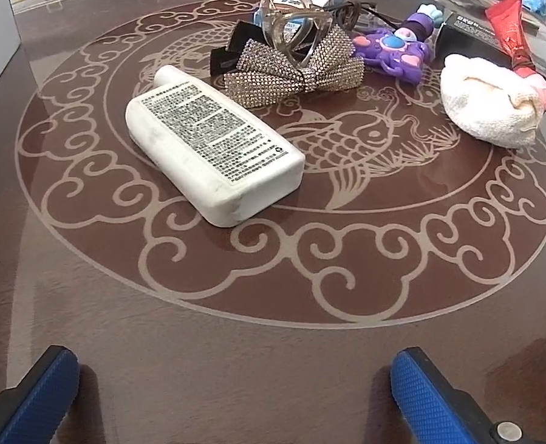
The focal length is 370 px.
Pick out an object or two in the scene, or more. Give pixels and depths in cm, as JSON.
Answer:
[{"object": "white bottle", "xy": [211, 144], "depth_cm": 15.1}, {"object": "dark wooden table", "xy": [242, 399], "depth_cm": 10.5}, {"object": "purple toy", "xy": [393, 50], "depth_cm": 22.5}, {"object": "rhinestone bow", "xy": [296, 71], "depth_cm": 18.9}]

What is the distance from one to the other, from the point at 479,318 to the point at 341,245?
64 mm

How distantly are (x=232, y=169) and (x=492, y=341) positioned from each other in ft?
0.401

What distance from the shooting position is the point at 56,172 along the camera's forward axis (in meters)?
0.158

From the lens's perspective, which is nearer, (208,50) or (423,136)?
(423,136)

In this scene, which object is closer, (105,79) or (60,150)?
(60,150)

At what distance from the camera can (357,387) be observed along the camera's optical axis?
11.0 cm

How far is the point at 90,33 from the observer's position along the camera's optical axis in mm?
264

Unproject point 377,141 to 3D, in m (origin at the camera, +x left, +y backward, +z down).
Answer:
(-0.055, -0.188, -0.042)

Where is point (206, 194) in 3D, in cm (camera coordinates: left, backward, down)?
(2.4, -13.5, -1.0)

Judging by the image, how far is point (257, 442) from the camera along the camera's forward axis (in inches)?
3.82

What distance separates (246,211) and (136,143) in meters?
0.073

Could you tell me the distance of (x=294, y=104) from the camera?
20.2 centimetres

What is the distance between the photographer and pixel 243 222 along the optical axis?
0.484ft

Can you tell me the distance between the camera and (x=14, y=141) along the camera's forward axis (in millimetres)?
172

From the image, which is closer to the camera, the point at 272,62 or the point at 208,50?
the point at 272,62

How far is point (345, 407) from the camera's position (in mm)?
106

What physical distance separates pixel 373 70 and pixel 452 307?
6.86 inches
